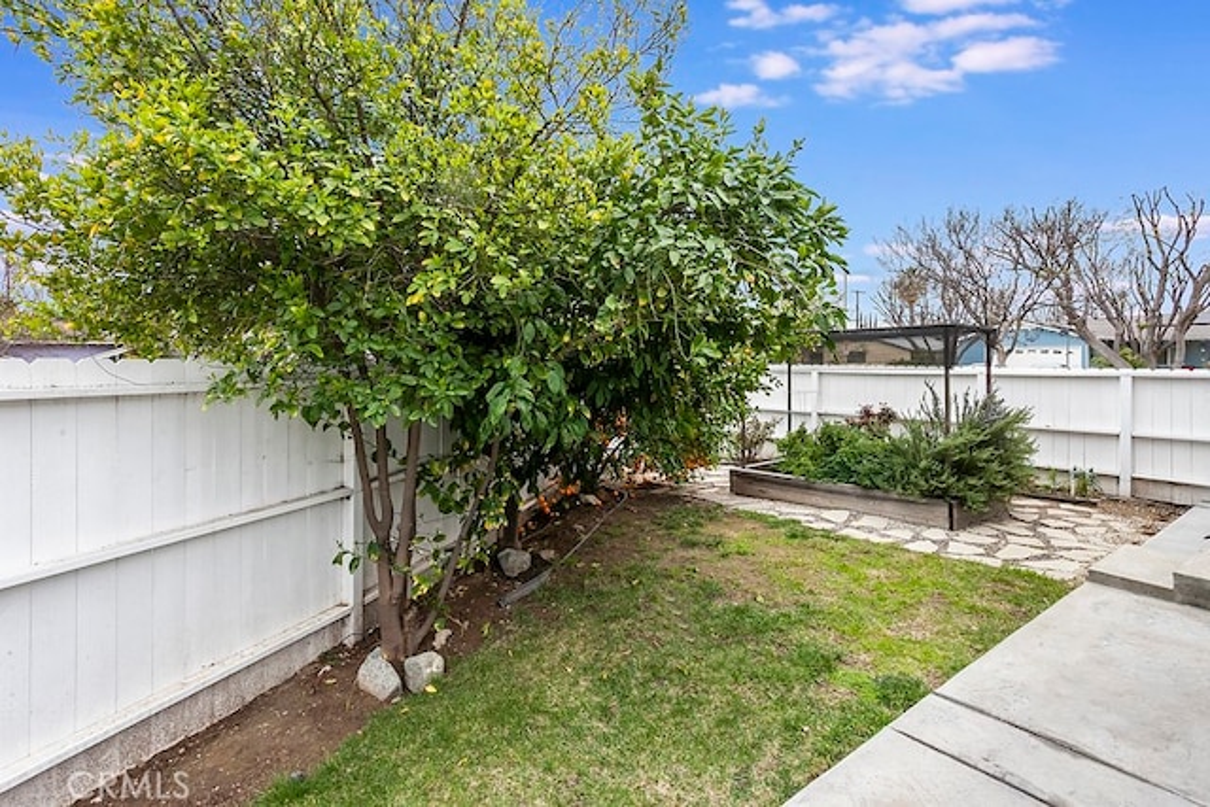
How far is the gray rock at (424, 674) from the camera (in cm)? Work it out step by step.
Opposite edges: (421, 652), (421, 691)
Real span ≈ 18.6 cm
Span in pixels = 691 - 652 = 39 px
Focal length ≈ 660 px
Distance from the camera = focal length * real span / span in pixels = 660 * 18.6 / 39 = 314.8 cm
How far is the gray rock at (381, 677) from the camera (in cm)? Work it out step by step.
Opposite edges: (365, 656), (393, 698)
Real span ≈ 23.1 cm
Span in pixels = sqrt((393 - 365)^2 + (698 - 656)^2) = 50 px
Distance from the camera = focal length * real span / span in pixels = 660 * 23.1 / 50 = 304.9 cm
